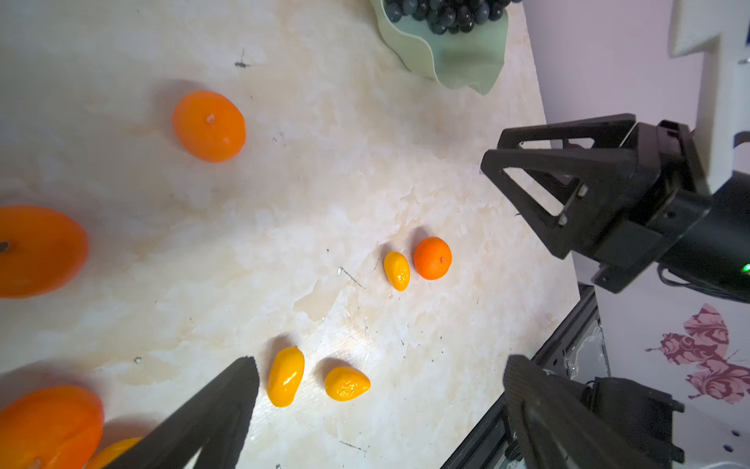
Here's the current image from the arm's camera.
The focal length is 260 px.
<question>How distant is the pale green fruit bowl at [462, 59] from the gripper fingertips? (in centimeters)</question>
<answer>The gap is 37 cm.</answer>
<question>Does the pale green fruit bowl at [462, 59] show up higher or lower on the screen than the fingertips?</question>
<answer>In the photo, the pale green fruit bowl at [462, 59] appears higher than the fingertips.</answer>
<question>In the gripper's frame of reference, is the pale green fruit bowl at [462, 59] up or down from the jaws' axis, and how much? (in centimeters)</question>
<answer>The gripper should go 11 cm up.</answer>
